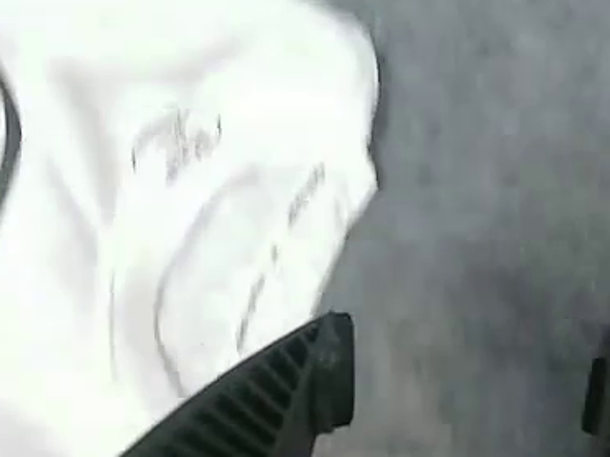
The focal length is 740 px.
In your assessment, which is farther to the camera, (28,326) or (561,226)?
(561,226)

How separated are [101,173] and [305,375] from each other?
16.8 centimetres

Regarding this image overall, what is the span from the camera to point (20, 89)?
0.861 ft

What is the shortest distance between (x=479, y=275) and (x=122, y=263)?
5.21 inches

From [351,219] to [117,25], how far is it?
0.350 feet

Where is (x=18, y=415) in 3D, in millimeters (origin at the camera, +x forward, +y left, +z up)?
(257, 91, -60)

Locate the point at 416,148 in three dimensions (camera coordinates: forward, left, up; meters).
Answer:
(0.286, -0.043, 0.031)

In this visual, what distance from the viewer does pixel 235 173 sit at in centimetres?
27.3

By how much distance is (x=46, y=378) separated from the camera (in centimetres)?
25.9

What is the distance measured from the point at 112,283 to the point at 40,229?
1.15 inches

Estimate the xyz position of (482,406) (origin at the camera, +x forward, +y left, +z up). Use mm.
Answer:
(284, -69, -70)

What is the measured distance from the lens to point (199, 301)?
0.268 metres

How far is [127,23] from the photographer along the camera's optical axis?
270mm

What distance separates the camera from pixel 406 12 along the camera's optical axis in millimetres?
288

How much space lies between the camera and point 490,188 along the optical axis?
0.290 metres

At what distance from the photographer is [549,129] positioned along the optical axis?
29.7 centimetres

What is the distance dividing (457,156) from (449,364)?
81 millimetres

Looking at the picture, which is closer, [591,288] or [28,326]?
[28,326]

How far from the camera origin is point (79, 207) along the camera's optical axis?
0.263m

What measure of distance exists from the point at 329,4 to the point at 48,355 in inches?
6.28
